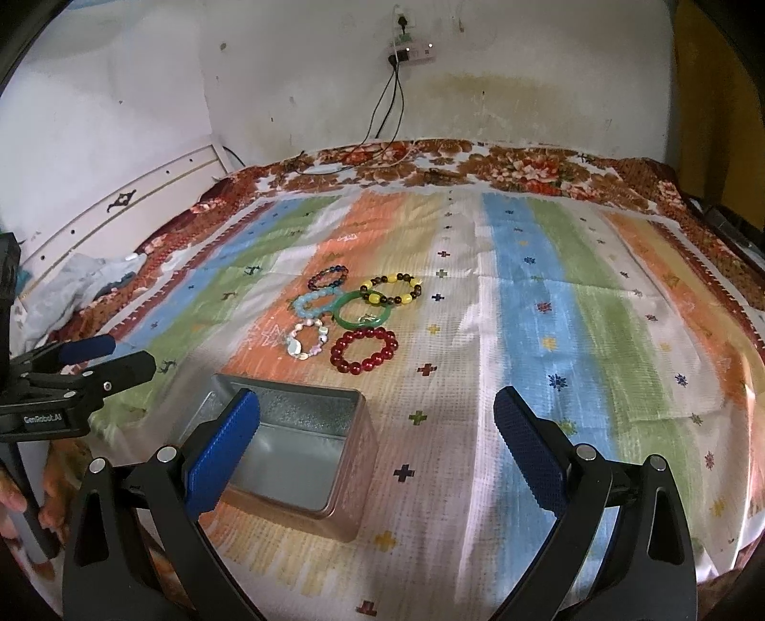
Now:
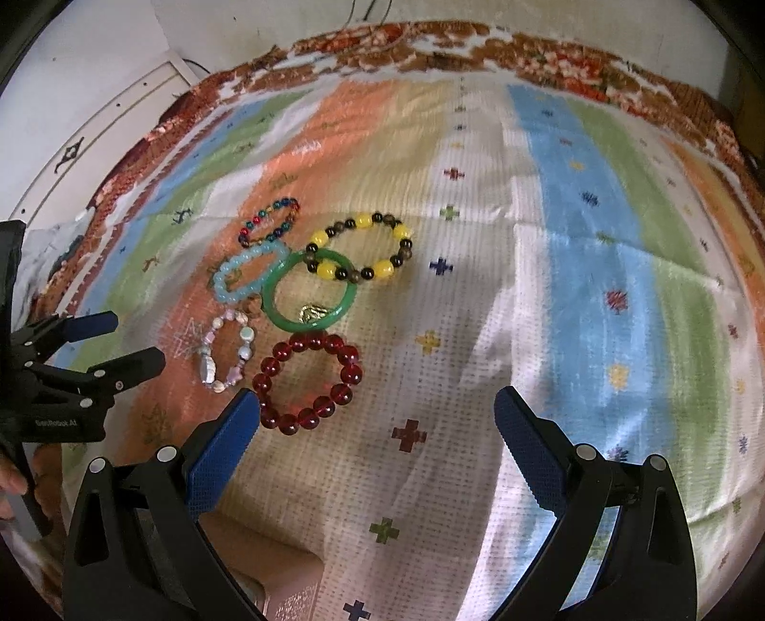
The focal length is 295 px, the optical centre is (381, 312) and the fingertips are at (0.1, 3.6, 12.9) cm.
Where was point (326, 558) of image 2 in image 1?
[382, 438]
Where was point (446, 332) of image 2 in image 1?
[442, 324]
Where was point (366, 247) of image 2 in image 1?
[394, 290]
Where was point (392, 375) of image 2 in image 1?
[414, 345]
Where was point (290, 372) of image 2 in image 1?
[354, 347]
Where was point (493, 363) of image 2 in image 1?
[469, 334]
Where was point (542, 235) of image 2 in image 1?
[496, 281]
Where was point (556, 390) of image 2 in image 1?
[508, 349]
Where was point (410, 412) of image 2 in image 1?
[426, 360]
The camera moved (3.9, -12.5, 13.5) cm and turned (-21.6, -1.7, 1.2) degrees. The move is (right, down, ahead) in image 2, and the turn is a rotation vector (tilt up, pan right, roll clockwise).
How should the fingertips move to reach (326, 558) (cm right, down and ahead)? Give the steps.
Match in image 1: (382, 438)
Lens distortion: too large to triangulate
Depth ~ 12.2 cm
Right of the camera ~ -3.2 cm
Down from the camera ~ 14.0 cm
Offset = (right, down, depth) - fingertips = (-3.2, 14.0, 12.2) - (0.1, 3.6, 12.9) = (-3.3, 10.4, -0.7) cm
Is that point where the fingertips would close? no
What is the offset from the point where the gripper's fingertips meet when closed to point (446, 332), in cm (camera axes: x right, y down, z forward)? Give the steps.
Match in image 1: (442, 324)
Lens distortion: small
Corrected for the turn = (442, 324) rotated by (21.6, 1.7, -1.2) degrees = (454, 207)
Disparity in y = 207 - 332 = -125 px
Pixels from centre = 207 - 312 = -105 px
Depth = (focal length * move down - pixels from centre * move ahead) / disparity = (295 * (-12.5) - (-105) * 13.5) / (-125) = (-3687.5 - (-1417.5)) / (-125) = -2270 / (-125) = 18.2 cm
Right of the camera = (x - centre x) * depth / focal length = (446 - 381) * 18.2 / 295 = 4.0 cm
Down from the camera = (y - centre y) * depth / focal length = (332 - 312) * 18.2 / 295 = 1.2 cm
Offset = (right, down, depth) - fingertips = (4.0, 1.2, 18.2) - (0.1, 3.6, 12.9) = (3.9, -2.4, 5.3) cm
Is that point where the fingertips would close? no
